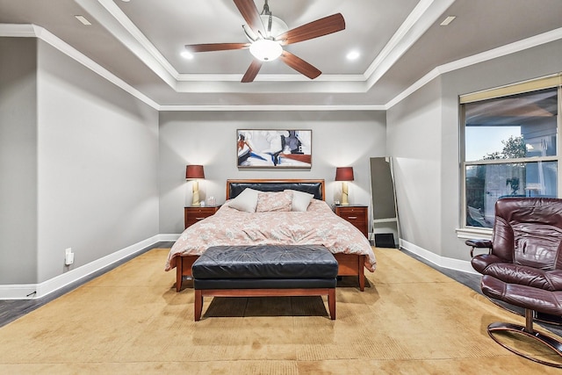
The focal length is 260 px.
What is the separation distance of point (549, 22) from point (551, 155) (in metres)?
1.41

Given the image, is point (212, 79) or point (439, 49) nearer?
point (439, 49)

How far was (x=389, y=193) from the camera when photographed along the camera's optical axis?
5059 mm

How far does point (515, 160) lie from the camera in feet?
10.5

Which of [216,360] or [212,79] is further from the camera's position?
[212,79]

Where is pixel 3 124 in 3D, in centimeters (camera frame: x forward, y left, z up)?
(271, 293, 67)

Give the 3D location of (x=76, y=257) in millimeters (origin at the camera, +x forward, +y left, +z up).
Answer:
(3254, 2576, -886)

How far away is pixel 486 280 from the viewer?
2072 millimetres

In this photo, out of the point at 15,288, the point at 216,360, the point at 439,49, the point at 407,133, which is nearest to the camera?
the point at 216,360

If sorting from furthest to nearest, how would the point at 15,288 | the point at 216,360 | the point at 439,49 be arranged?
1. the point at 439,49
2. the point at 15,288
3. the point at 216,360

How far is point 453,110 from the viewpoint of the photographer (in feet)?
11.9

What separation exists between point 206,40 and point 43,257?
127 inches

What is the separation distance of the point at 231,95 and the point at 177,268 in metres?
3.20

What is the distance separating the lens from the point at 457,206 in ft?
11.9

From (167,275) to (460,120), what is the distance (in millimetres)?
4565

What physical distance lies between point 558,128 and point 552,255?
1.56 meters

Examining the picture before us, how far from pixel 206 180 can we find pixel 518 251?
4.92 m

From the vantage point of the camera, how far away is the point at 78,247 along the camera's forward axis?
328 centimetres

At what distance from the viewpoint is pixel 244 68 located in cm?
432

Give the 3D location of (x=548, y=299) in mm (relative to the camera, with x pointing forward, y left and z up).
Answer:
(1771, -1837, -766)

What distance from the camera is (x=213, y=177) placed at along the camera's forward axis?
544 cm

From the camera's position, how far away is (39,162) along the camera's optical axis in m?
2.76

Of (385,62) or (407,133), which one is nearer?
(385,62)
